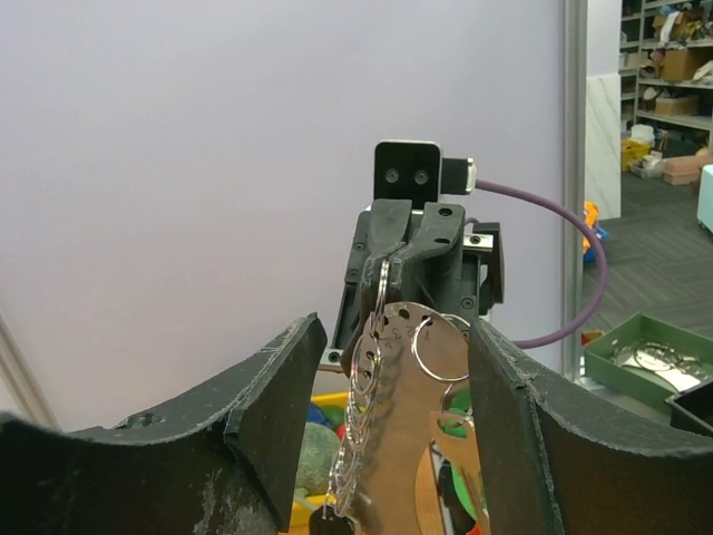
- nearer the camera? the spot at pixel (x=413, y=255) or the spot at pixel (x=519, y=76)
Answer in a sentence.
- Measured from the camera, the closer of the spot at pixel (x=413, y=255) and the spot at pixel (x=519, y=76) is the spot at pixel (x=413, y=255).
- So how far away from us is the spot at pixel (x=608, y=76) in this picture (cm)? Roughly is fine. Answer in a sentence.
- Looking through the camera, the spot at pixel (x=608, y=76) is about 355 centimetres away.
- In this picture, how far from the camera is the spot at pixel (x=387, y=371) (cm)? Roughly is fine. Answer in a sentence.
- Measured from the camera, the spot at pixel (x=387, y=371) is 19 centimetres away.
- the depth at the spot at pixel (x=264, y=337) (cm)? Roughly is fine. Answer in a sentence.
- The range from the camera to the spot at pixel (x=264, y=337) is 90 centimetres.
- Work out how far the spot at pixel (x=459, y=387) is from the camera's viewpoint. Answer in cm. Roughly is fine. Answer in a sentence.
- The camera is separated from the spot at pixel (x=459, y=387) by 19 centimetres.
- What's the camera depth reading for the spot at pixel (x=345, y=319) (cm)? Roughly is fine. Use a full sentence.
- The distance between the camera and the spot at pixel (x=345, y=319) comes out to 26 centimetres.
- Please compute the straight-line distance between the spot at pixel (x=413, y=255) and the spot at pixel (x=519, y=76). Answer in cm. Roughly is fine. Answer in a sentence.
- The direct distance between the spot at pixel (x=413, y=255) and the spot at pixel (x=519, y=76) works out to 64 centimetres.
